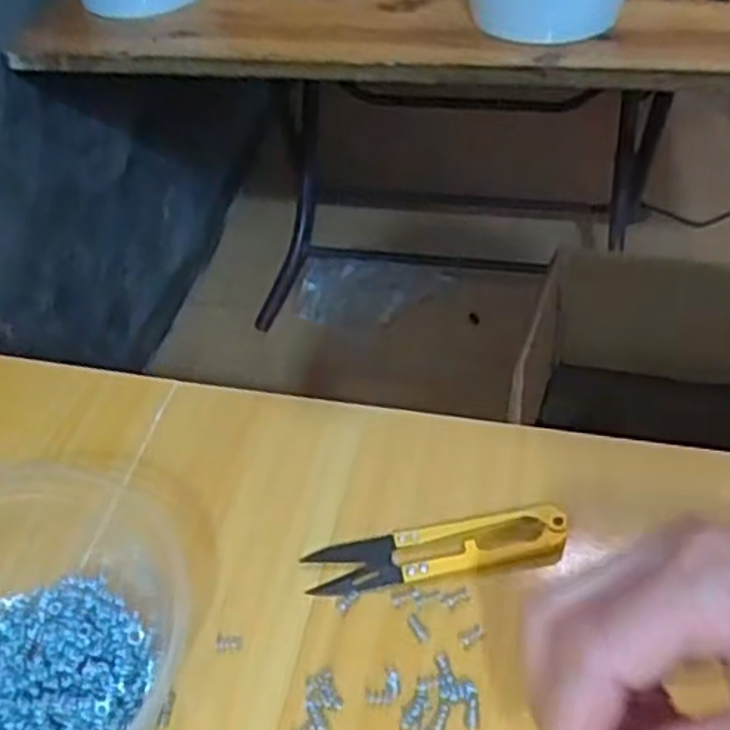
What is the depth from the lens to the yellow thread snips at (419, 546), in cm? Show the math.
Opposite edges: (302, 563), (567, 520)
Actual size across the view ≈ 10.9 cm
Apparent size = √((567 - 302)² + (563 - 520)²) = 268 px
Focal length ≈ 870 px
Depth = focal length · actual size / apparent size = 870 · 10.9 / 268 = 35.4 cm
